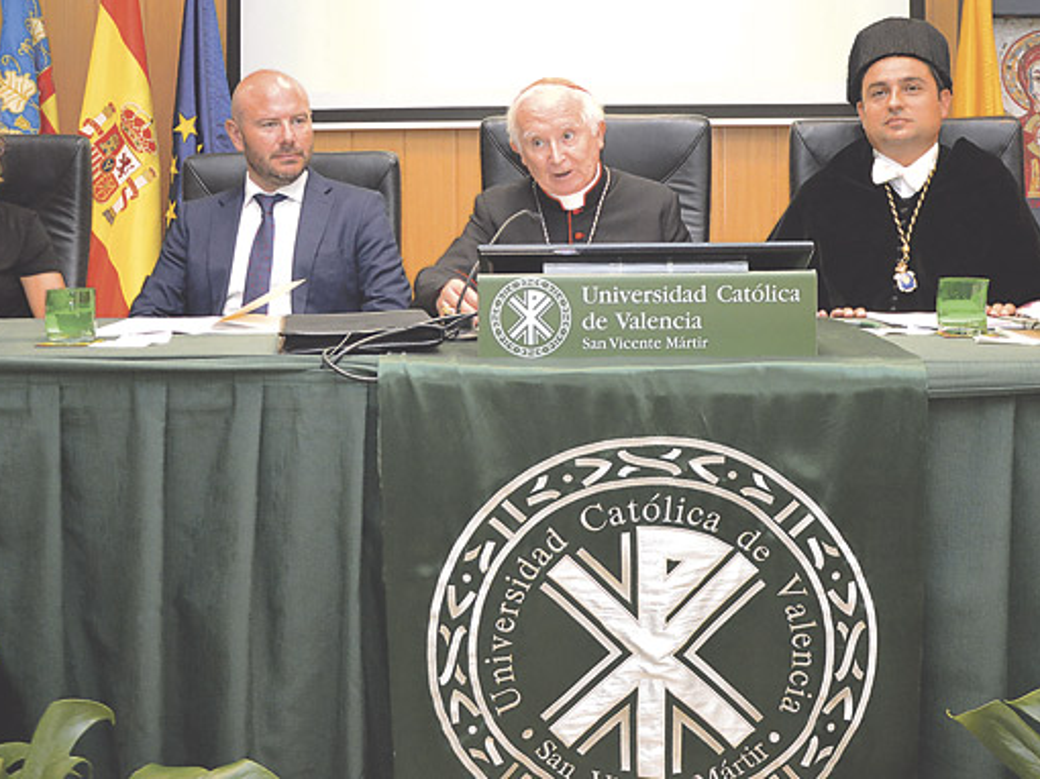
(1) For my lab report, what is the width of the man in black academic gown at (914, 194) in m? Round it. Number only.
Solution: 0.5
